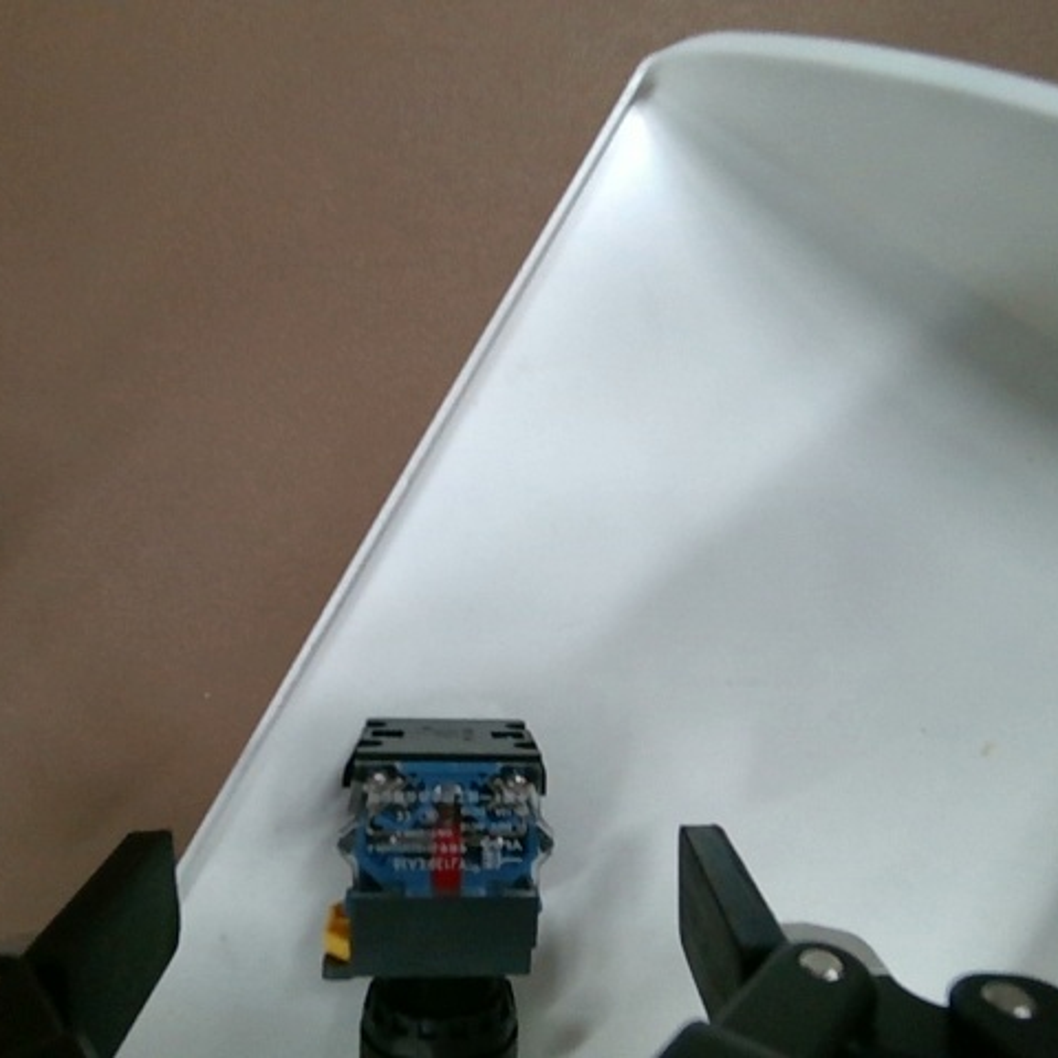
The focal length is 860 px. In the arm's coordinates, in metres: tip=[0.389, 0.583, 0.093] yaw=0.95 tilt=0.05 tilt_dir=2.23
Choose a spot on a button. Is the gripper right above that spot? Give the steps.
Button: at (441, 849)
Going straight down, the gripper lands at: (428, 827)
Offset right in the picture: about 0.003 m
Offset up in the picture: about -0.004 m
Picture right, in the arm's axes = (cos(yaw), sin(yaw)) = (cos(0.95), sin(0.95)) = (0.582, 0.813)
Picture up, in the arm's axes = (-sin(yaw), cos(yaw)) = (-0.813, 0.582)
Move = offset right * picture right + offset up * picture up = 0.003 * (0.582, 0.813) + (-0.004) * (-0.813, 0.582) = (0.005, 0.000) m
Target = tip + move = (0.389, 0.583) + (0.005, 0.000) = (0.394, 0.583) m
Length of the move = sqrt(0.005^2 + 0.000^2) = 0.005 m
Lined up (within 0.02 m)? 0.005 < 0.02, so yes
